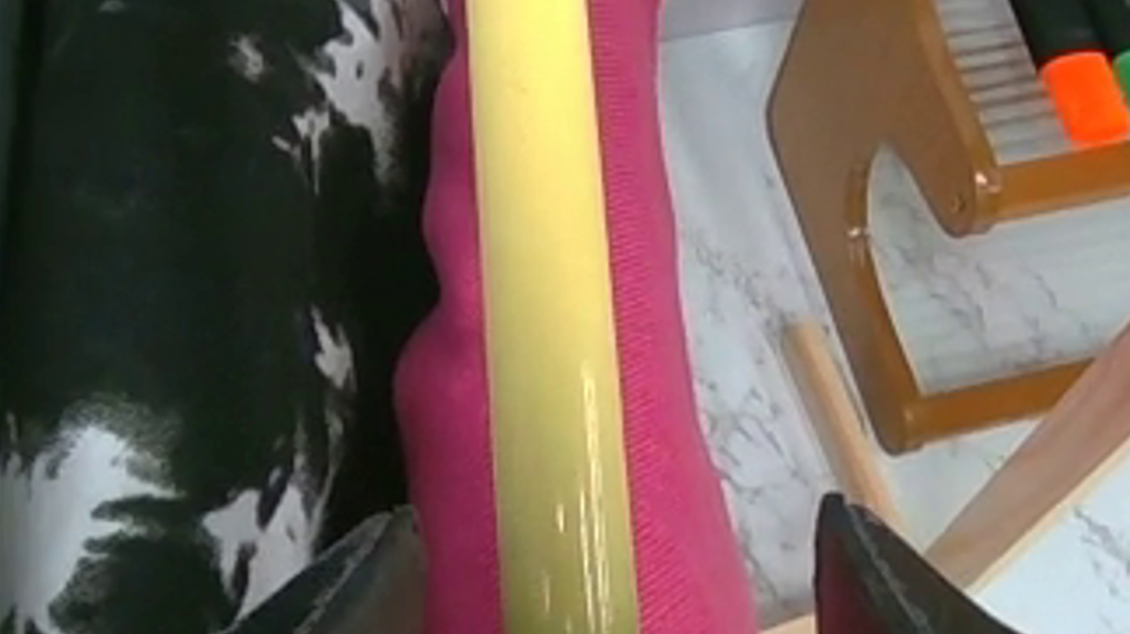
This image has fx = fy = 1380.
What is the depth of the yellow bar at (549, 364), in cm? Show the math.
Actual size ~ 1.1 cm
Endpoints: (487, 368), (612, 360)
Apparent size = sqrt((612 - 487)**2 + (368 - 360)**2) = 125 px
Distance from the camera = focal length * actual size / apparent size = 1380 * 1.1 / 125 = 12.1 cm
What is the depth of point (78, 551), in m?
0.189
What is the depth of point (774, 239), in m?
0.674
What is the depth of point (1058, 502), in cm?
43.9
